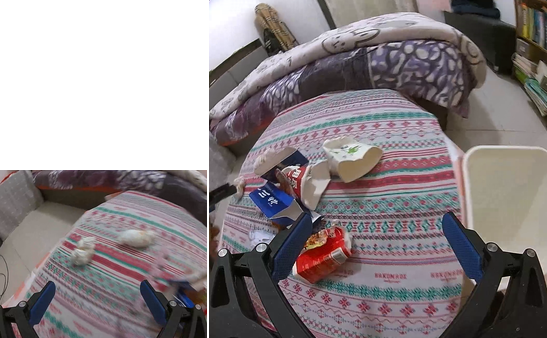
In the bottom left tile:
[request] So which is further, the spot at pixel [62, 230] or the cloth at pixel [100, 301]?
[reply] The spot at pixel [62, 230]
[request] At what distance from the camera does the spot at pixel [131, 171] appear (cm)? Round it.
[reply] Approximately 33cm
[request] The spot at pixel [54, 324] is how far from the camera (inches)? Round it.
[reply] Approximately 6in
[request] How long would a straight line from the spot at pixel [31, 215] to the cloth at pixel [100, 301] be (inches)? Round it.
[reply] Approximately 43in
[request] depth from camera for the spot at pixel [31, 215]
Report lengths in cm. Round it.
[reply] Approximately 84cm
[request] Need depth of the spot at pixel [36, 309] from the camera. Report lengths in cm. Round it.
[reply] Approximately 6cm
